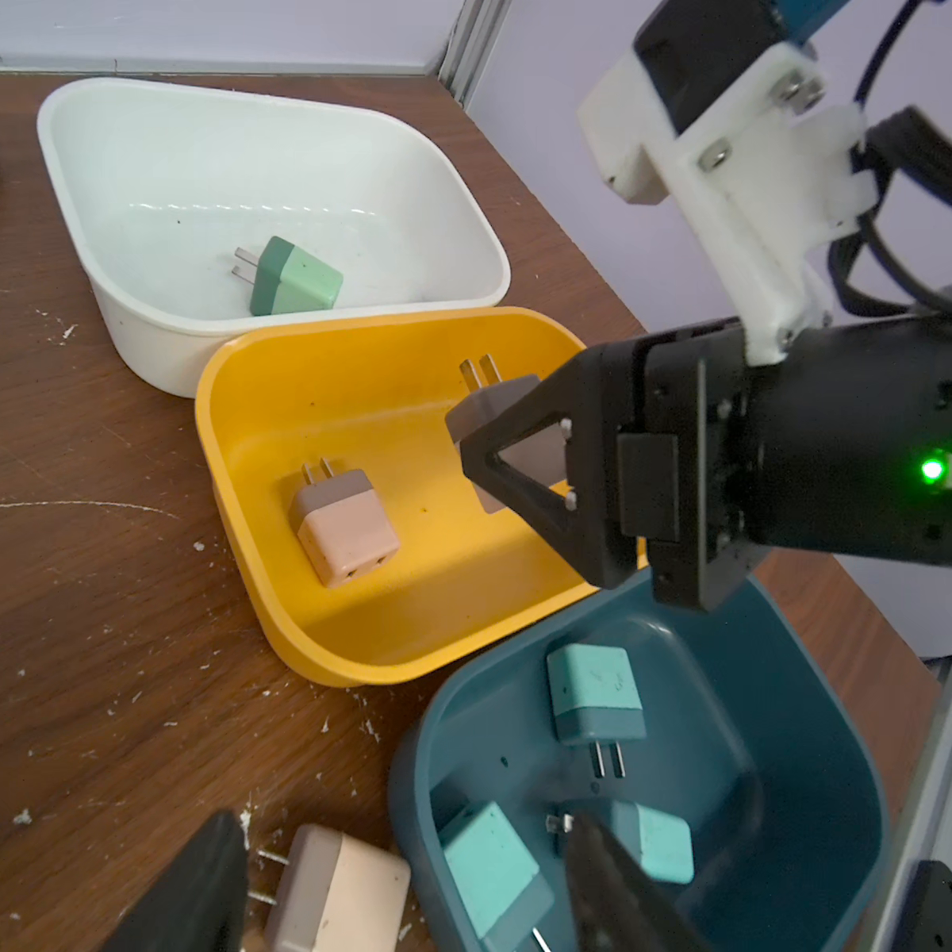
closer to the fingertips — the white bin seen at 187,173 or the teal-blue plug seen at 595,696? The teal-blue plug
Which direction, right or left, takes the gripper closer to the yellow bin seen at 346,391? Left
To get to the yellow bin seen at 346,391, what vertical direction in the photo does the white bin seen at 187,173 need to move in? Down
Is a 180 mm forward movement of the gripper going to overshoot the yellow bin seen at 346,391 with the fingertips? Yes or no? No
